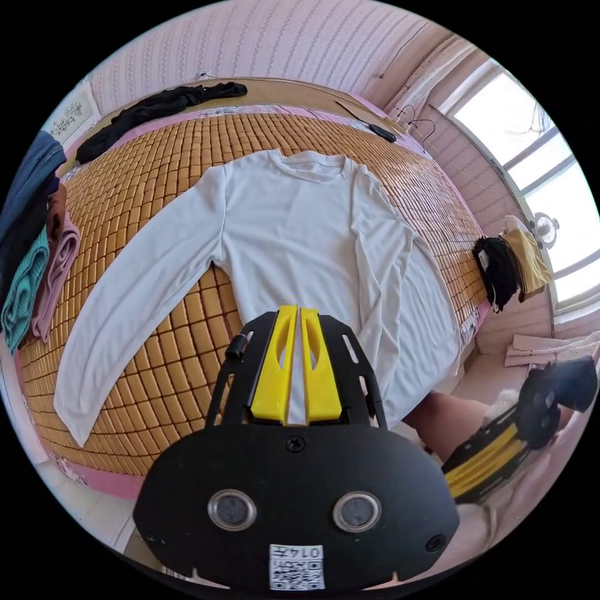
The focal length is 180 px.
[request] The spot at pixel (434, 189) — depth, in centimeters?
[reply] Somewhere near 55.2 cm.
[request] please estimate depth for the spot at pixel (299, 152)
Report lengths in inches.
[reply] Approximately 13.6 in.
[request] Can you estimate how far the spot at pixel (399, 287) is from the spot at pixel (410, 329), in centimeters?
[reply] approx 8.7 cm
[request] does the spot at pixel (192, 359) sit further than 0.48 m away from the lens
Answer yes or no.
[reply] no
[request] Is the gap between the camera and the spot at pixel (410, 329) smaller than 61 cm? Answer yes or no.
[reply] yes
